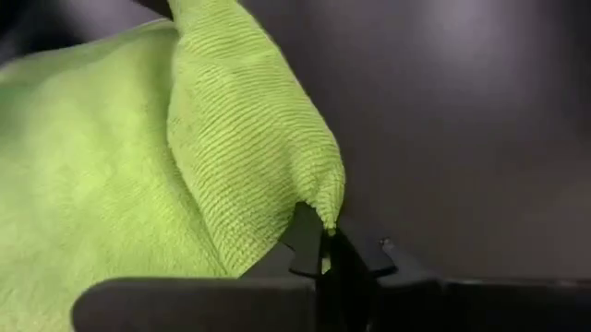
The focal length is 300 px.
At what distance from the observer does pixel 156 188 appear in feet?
0.436

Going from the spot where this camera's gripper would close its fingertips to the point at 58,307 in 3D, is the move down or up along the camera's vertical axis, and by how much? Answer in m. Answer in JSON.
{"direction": "down", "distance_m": 0.036}

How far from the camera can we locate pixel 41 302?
11.8 cm

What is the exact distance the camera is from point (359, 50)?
15.0 cm

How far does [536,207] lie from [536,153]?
0.076 feet

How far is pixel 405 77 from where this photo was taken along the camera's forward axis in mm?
142

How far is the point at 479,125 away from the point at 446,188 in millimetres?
34

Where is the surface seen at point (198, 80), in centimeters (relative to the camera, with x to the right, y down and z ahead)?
(-4.1, -3.6, 12.2)

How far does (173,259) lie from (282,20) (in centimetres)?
13.1

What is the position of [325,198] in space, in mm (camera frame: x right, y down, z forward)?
(10, 10, 104)

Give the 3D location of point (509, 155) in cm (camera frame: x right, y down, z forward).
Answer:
(8.8, -0.6, 12.3)

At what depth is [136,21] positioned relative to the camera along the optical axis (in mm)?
180

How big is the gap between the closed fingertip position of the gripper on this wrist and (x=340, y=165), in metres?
0.022

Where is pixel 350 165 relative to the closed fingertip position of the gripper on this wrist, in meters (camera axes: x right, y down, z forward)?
(0.012, -0.021, 0.019)

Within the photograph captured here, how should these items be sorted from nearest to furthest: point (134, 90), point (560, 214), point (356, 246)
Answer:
point (356, 246)
point (560, 214)
point (134, 90)

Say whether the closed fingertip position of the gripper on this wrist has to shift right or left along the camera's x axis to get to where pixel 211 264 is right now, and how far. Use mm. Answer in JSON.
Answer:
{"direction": "left", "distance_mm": 44}

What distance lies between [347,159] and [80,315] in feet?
0.352

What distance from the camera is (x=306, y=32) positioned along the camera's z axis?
0.157 meters

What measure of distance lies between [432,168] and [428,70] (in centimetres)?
5.0

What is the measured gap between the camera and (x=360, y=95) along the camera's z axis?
0.140 m

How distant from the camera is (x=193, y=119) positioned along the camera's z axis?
0.120 meters

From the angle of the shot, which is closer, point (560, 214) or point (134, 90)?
point (560, 214)

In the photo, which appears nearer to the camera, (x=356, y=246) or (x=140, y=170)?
(x=356, y=246)

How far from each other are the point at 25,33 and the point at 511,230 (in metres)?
0.280

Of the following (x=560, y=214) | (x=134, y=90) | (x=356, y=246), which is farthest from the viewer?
(x=134, y=90)

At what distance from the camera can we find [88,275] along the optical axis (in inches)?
4.81
